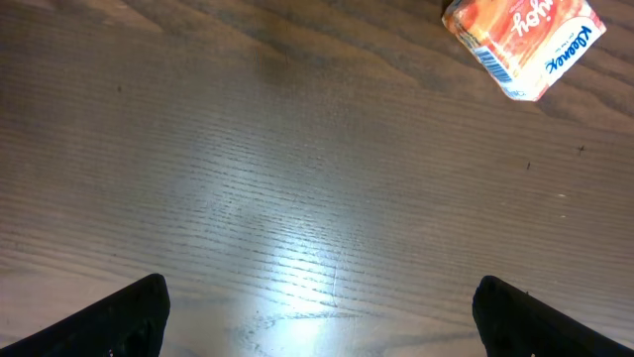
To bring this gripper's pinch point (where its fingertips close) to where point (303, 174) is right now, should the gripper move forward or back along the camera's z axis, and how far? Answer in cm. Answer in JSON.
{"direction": "forward", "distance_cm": 12.9}

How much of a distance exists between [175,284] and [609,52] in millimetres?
347

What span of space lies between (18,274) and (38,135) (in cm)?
11.0

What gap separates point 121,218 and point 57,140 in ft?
0.21

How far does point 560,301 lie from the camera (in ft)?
0.90

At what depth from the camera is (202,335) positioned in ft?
0.86

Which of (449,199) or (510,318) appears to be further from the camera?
(449,199)

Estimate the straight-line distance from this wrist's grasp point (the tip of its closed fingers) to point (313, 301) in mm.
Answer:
175

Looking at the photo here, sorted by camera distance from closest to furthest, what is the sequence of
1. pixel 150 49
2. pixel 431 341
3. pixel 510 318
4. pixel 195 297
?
pixel 510 318, pixel 150 49, pixel 195 297, pixel 431 341

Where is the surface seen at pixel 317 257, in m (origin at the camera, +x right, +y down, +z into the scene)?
(-0.001, 0.059, 0.245)

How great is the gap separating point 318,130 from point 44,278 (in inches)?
9.11

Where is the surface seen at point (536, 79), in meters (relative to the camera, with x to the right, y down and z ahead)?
(0.127, -0.058, 0.186)

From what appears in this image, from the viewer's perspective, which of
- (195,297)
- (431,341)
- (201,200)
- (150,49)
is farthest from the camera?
(431,341)

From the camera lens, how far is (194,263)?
0.791 ft

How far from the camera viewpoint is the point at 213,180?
222mm

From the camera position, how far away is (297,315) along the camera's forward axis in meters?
0.26

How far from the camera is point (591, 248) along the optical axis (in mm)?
259

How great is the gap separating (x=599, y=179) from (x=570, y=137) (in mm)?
46

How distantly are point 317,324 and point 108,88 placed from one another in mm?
229

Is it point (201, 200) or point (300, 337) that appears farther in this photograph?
point (300, 337)

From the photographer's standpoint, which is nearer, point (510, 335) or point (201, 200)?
point (510, 335)

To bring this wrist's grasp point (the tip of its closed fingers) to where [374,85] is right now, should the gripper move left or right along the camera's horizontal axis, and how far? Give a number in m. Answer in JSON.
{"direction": "right", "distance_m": 0.037}

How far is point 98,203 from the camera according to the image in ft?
0.73

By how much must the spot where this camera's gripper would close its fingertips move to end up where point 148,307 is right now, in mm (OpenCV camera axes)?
(-46, 2, -7)

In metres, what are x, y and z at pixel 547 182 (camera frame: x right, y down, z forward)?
(0.171, 0.003, 0.238)

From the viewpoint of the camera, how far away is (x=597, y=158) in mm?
235

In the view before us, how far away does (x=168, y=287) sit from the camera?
0.25 metres
